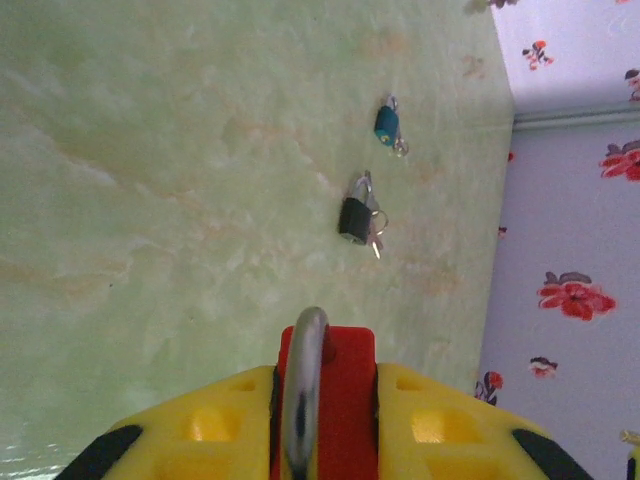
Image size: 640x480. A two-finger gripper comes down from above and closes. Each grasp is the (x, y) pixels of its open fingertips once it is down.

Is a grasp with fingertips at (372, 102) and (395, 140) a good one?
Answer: Yes

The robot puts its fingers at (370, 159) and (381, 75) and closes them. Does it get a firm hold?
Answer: No

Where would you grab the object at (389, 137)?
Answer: [[377, 156], [389, 95]]

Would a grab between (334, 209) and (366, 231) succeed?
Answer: Yes

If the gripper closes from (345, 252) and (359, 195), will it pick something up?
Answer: Yes

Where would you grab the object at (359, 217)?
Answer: [[343, 247], [356, 195]]

